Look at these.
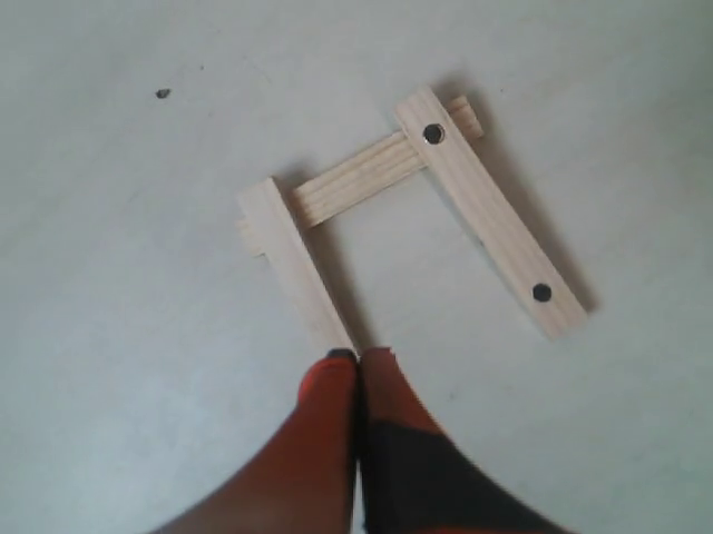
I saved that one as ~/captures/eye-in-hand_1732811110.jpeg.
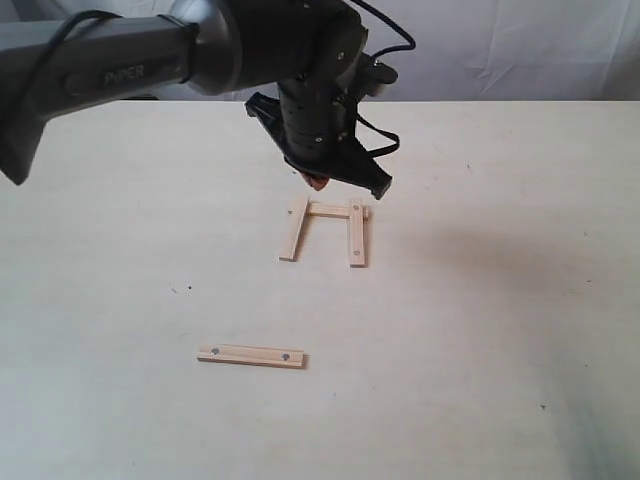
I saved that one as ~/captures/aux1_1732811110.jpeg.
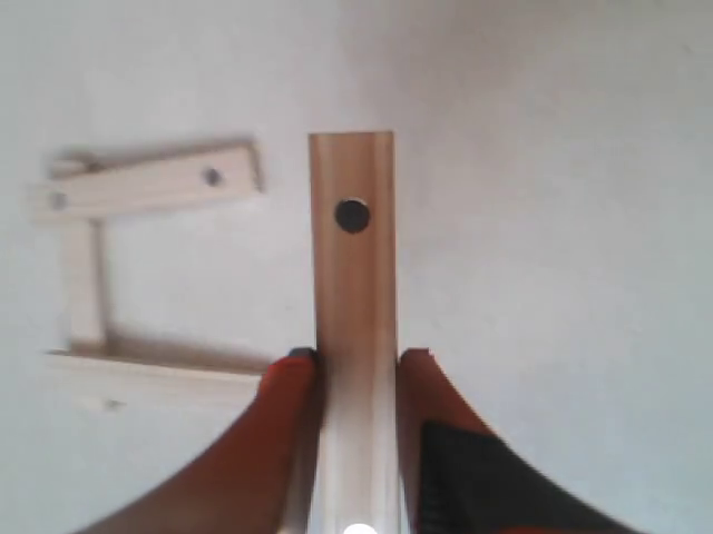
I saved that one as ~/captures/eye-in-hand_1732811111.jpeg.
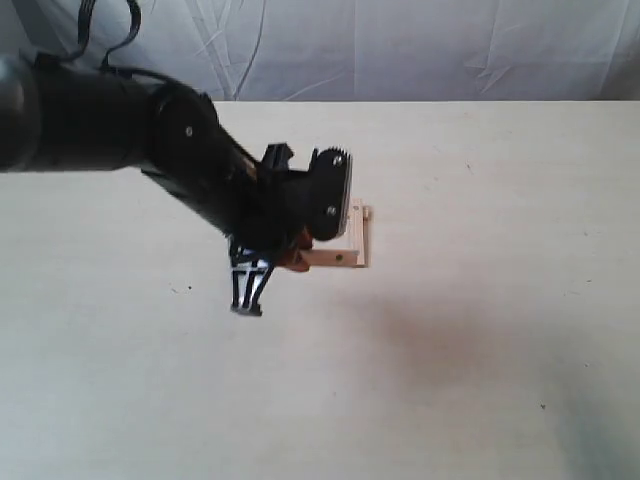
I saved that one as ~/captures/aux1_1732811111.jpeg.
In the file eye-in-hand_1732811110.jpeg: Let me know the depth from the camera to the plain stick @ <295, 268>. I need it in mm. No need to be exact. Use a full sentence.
The image puts the plain stick @ <295, 268> at a depth of 228 mm.
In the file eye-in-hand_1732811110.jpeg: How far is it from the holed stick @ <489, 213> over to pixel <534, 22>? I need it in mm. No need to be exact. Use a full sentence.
Measured point to point, the holed stick @ <489, 213> and pixel <534, 22> are 76 mm apart.
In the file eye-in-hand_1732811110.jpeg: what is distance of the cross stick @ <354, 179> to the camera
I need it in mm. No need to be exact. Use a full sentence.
The cross stick @ <354, 179> lies at roughly 222 mm from the camera.
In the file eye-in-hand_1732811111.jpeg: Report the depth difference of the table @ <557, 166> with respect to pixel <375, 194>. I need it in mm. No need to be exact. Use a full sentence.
The front-to-back separation from pixel <375, 194> back to the table @ <557, 166> is 79 mm.
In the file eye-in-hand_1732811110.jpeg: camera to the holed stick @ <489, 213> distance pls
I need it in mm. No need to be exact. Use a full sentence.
The estimated depth of the holed stick @ <489, 213> from the camera is 208 mm.
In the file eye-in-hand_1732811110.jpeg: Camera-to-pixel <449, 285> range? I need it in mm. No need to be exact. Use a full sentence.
The camera is separated from pixel <449, 285> by 222 mm.
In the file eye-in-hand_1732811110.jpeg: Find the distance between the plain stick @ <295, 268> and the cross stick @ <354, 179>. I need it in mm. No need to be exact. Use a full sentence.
From the plain stick @ <295, 268> to the cross stick @ <354, 179> it is 44 mm.
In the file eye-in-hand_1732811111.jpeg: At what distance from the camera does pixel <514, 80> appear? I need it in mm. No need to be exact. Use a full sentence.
The estimated depth of pixel <514, 80> from the camera is 185 mm.
